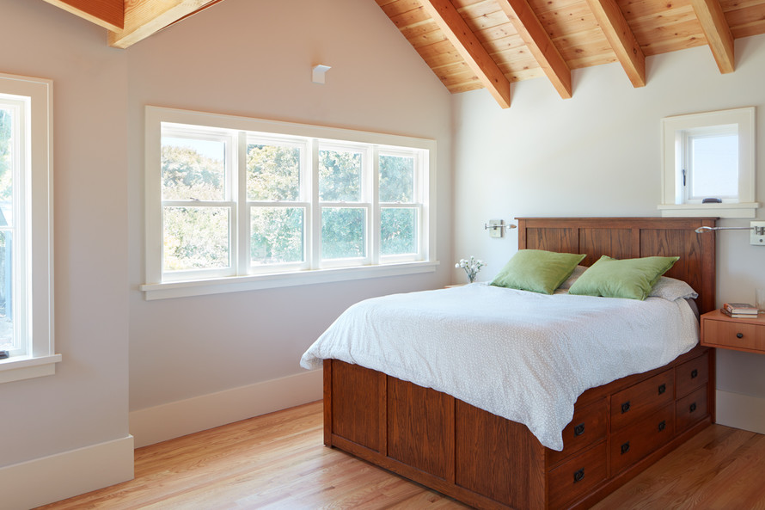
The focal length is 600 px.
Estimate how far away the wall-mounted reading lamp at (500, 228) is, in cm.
516.4
